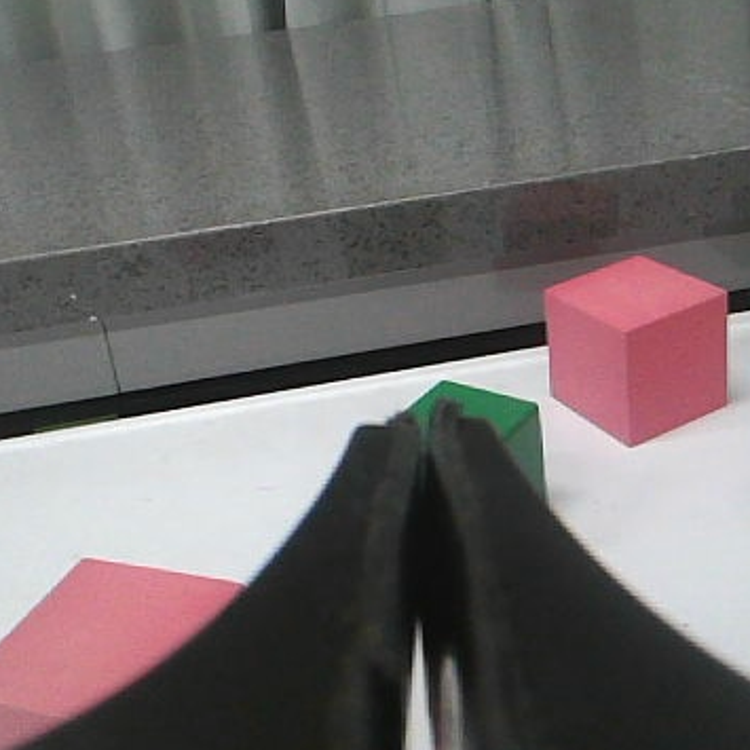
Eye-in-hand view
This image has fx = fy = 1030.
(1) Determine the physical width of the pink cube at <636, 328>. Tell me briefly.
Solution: To grasp the pink cube at <636, 328>, the gripper must open about 8.1 centimeters.
